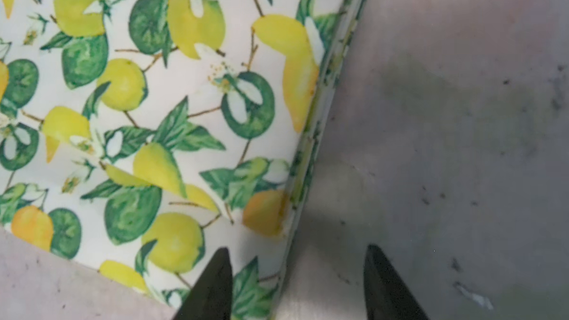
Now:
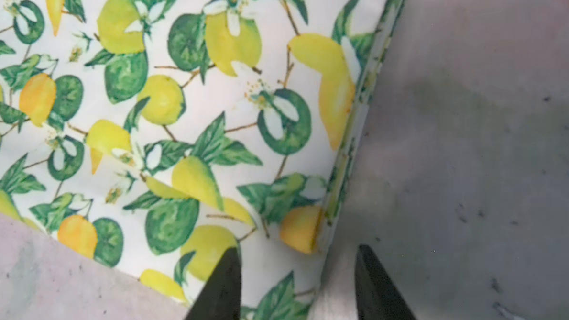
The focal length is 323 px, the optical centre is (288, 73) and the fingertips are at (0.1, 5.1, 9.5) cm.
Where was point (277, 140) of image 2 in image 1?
[241, 124]
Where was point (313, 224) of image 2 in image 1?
[277, 209]
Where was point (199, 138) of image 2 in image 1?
[162, 124]
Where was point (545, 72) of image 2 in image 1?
[505, 56]
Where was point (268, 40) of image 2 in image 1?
[231, 21]
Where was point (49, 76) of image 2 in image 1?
[0, 60]
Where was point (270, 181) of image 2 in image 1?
[233, 166]
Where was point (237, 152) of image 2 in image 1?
[200, 137]
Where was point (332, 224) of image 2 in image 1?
[297, 209]
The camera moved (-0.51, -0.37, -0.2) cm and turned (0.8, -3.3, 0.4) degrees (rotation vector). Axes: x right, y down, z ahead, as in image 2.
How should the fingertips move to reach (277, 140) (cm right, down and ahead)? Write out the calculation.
Match in image 1: (241, 124)
Lens distortion: small
Without the rotation = (241, 124) rotated by (-0.8, 3.3, -0.4) degrees = (260, 129)
Parallax in x = 260 − 277 = -17 px
Pixels from centre = 260 − 288 = -28 px
Depth = (focal length × move right − pixels from centre × move ahead) ÷ parallax = (323 × (-0.51) − (-28) × (-0.2)) ÷ (-17) = (-164.73 − 5.6) ÷ (-17) = -170.33 ÷ (-17) = 10.0 cm
Right of the camera = (x − centre x) × depth ÷ focal length = (277 − 288) × 10.0 ÷ 323 = -0.3 cm
Down from the camera = (y − centre y) × depth ÷ focal length = (140 − 73) × 10.0 ÷ 323 = 2.1 cm
Offset = (right, down, depth) − fingertips = (-0.3, 2.1, 10.0) − (0.1, 5.1, 9.5) = (-0.4, -3.0, 0.5) cm
Between the fingers? no
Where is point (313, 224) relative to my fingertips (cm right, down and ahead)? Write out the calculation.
Match in image 1: (277, 209)
Lens distortion: small
Without the rotation = (277, 209) rotated by (-0.8, 3.3, -0.4) degrees = (297, 214)
Parallax in x = 297 − 313 = -16 px
Pixels from centre = 297 − 288 = 9 px
Depth = (focal length × move right − pixels from centre × move ahead) ÷ parallax = (323 × (-0.51) − 9 × (-0.2)) ÷ (-16) = (-164.73 − (-1.8)) ÷ (-16) = -162.93 ÷ (-16) = 10.2 cm
Right of the camera ≈ 0.8 cm
Down from the camera ≈ 4.5 cm
Offset = (right, down, depth) − fingertips = (0.8, 4.5, 10.2) − (0.1, 5.1, 9.5) = (0.7, -0.6, 0.7) cm
Between the fingers? maybe
